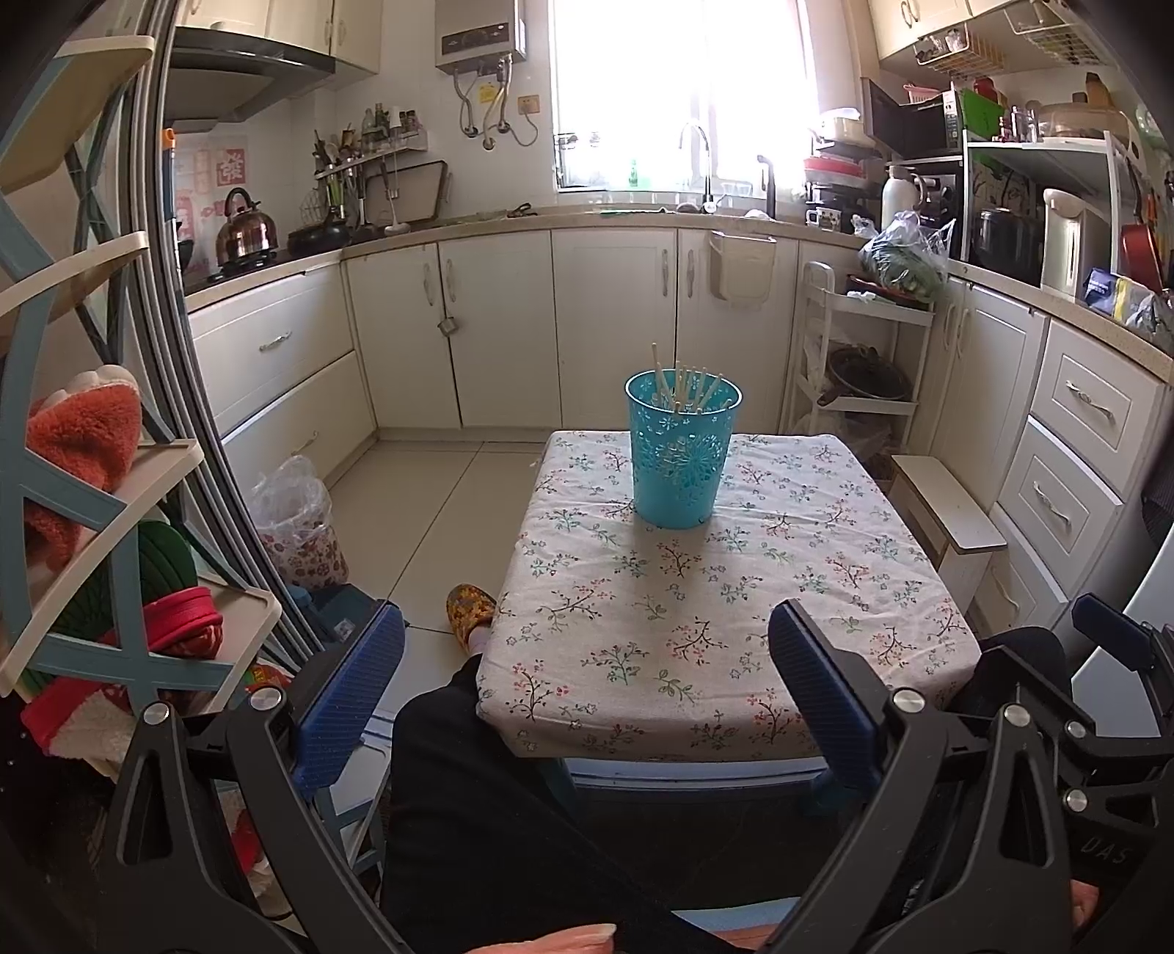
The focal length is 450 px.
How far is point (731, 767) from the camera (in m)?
0.626
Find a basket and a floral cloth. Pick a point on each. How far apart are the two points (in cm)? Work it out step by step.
Basket: at (679, 452), depth ≈ 46.9 cm
Floral cloth: at (629, 630), depth ≈ 40.4 cm
Gap across the image ≈ 17.9 cm
Depth gap = 46.9 − 40.4 = 6.5 cm
Distance = √(gap across the image² + depth gap²) = √(17.9² + 6.5²) = 19.0 cm
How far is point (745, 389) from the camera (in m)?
1.387
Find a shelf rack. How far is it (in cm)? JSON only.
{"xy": [817, 276], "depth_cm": 102.9}
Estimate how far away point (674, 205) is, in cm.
155.5
